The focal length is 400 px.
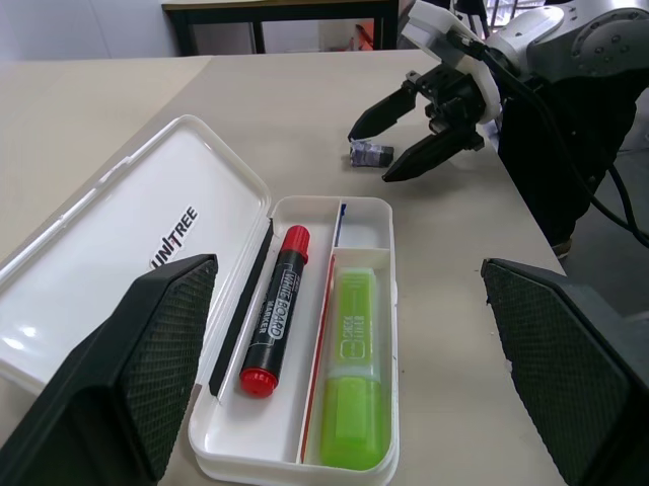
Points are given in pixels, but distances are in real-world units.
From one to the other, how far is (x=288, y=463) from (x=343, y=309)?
8.6 cm

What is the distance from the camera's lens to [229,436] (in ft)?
0.61

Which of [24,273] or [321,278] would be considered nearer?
[24,273]

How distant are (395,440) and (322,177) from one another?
0.24 m

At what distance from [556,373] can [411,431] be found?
12.8 centimetres

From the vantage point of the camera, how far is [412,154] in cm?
31.0

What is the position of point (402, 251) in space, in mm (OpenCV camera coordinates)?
(55, 5, 284)

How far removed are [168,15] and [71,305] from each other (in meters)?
1.15

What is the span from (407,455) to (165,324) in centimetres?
14.5

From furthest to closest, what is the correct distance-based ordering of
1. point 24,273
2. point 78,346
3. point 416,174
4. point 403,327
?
point 416,174
point 403,327
point 24,273
point 78,346

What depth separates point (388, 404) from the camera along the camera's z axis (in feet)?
0.63

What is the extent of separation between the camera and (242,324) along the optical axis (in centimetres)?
23.4

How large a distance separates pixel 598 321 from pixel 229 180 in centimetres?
24.4

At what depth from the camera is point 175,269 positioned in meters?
0.09

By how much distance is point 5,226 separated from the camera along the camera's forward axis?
33.4 centimetres

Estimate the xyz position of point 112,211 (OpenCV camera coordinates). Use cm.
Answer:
(-10.0, -1.6, 18.8)

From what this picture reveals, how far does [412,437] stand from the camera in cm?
18.0

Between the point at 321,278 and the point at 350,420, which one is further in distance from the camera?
the point at 321,278

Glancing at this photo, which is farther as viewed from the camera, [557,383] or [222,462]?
[222,462]

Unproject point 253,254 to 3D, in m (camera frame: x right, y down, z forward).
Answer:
(-0.047, 0.006, 0.268)

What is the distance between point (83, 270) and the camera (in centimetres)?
16.9

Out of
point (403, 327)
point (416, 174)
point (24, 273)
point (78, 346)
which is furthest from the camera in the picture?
point (416, 174)

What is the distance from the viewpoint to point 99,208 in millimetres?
184
